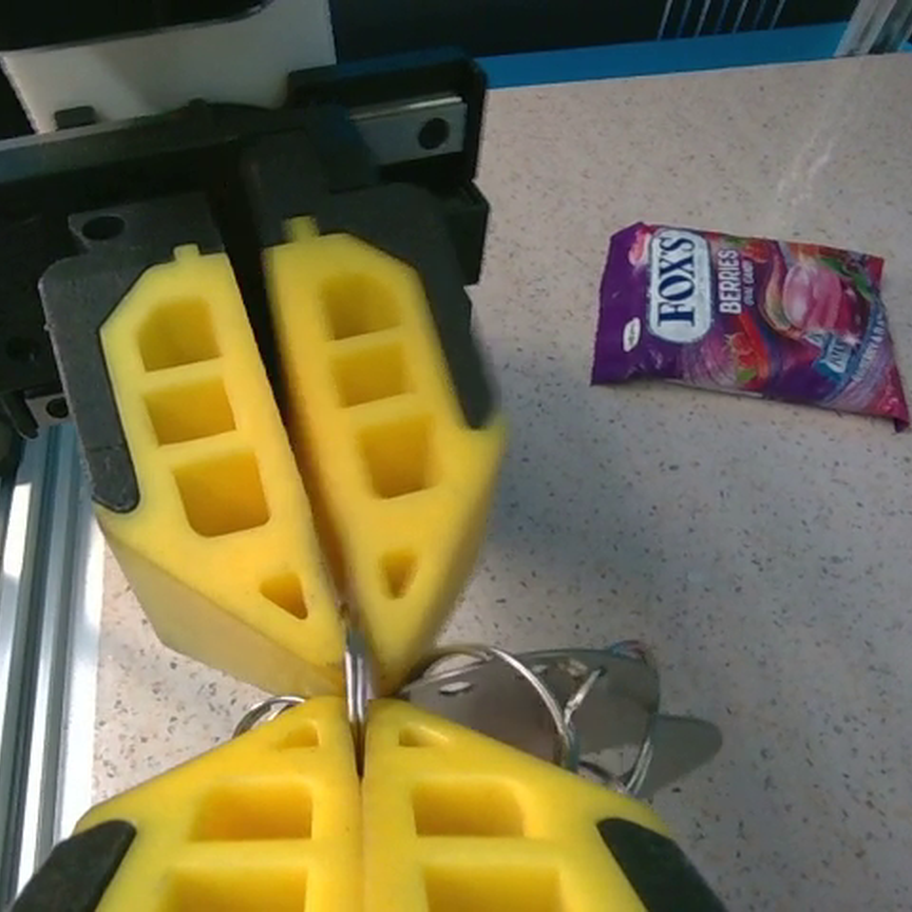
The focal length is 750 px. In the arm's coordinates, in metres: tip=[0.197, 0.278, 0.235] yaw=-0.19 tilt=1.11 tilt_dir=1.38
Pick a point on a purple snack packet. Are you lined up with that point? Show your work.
Purple snack packet: pixel (702, 308)
Where the gripper would land if lowered straight down: (363, 739)
Gap right in the image ≈ 0.195 m
Gap up in the image ≈ 0.294 m
Image right, in the arm's axes = (cos(yaw), sin(yaw)) = (cos(-0.19), sin(-0.19)) = (0.982, -0.189)
Image up, in the arm's axes = (-sin(yaw), cos(yaw)) = (0.189, 0.982)
Move = gap right × image right + gap up × image up = 0.195 × (0.982, -0.189) + 0.294 × (0.189, 0.982) = (0.247, 0.252) m
Target = tip + move = (0.197, 0.278) + (0.247, 0.252) = (0.444, 0.530) m
Distance to move = √(0.247² + 0.252²) = 0.353 m
Lined up (within 0.02 m)? 0.353 ≥ 0.02, so no
